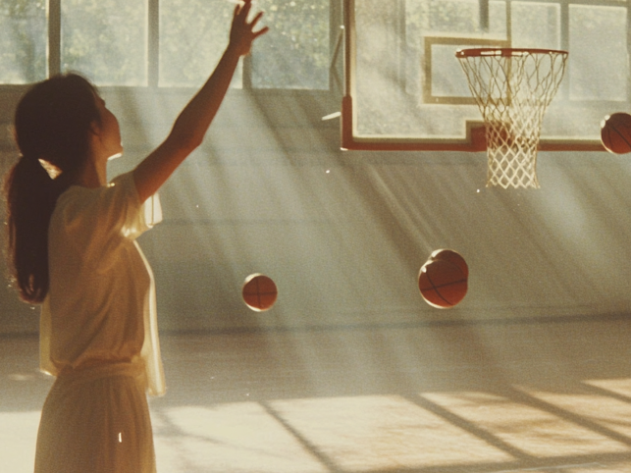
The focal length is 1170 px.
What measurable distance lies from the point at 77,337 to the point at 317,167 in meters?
12.3

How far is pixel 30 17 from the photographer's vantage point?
1360 centimetres

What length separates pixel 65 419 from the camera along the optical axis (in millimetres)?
2388

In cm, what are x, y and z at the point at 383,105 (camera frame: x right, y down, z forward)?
(60, -115, 1023)

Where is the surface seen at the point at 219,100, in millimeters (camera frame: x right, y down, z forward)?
(-187, -266, 2308)

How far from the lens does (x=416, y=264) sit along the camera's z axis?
1502 centimetres

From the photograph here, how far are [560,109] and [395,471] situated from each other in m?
8.95

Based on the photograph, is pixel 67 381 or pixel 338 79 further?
pixel 338 79

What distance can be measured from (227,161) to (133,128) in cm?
117

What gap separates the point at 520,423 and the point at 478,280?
25.3 ft

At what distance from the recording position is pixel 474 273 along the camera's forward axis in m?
15.3

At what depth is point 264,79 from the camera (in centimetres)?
1434

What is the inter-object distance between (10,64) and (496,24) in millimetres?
5861

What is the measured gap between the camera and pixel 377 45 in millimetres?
9880

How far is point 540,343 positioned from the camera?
12839 millimetres

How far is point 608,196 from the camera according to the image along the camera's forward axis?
51.7 ft

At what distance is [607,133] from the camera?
335 inches

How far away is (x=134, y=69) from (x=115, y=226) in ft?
39.1

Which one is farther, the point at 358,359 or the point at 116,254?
the point at 358,359

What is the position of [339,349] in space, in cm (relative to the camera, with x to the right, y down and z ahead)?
(26, 122, 1268)

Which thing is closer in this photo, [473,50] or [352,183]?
[473,50]

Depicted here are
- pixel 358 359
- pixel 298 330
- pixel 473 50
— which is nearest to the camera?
pixel 473 50

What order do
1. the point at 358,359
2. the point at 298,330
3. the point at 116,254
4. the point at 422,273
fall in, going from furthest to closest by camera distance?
the point at 298,330 > the point at 358,359 > the point at 422,273 > the point at 116,254
